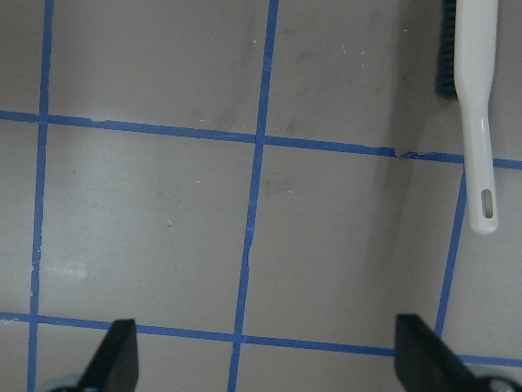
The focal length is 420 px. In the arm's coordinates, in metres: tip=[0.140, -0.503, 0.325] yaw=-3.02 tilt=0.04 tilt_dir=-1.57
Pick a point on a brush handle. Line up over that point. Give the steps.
Brush handle: at (482, 208)
Where the gripper would land: (243, 206)
Gap right in the picture ≈ 0.223 m
Gap up in the picture ≈ 0.006 m
Picture right, in the arm's axes = (cos(yaw), sin(yaw)) = (cos(-3.02), sin(-3.02)) = (-0.993, -0.121)
Picture up, in the arm's axes = (-sin(yaw), cos(yaw)) = (0.121, -0.993)
Move = gap right * picture right + gap up * picture up = 0.223 * (-0.993, -0.121) + 0.006 * (0.121, -0.993) = (-0.221, -0.033) m
Goal = tip + move = (0.140, -0.503) + (-0.221, -0.033) = (-0.081, -0.536) m
Length of the move = sqrt((-0.221)^2 + (-0.033)^2) = 0.223 m
Lined up to begin with (within 0.02 m)? 0.223 >= 0.02, so no
